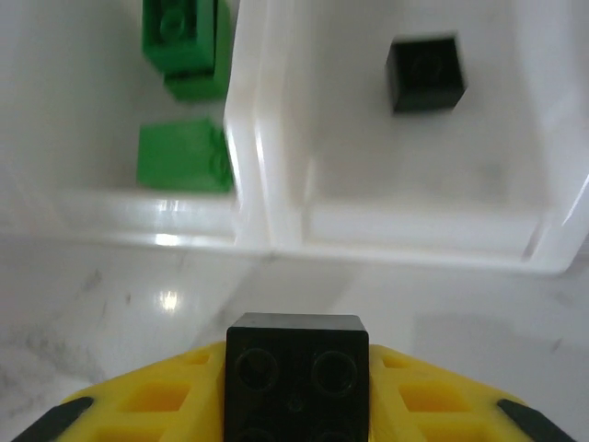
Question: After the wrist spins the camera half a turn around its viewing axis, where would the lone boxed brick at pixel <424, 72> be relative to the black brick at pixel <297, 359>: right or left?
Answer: Left.

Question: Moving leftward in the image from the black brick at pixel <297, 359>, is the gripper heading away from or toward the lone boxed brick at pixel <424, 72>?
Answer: Away from.

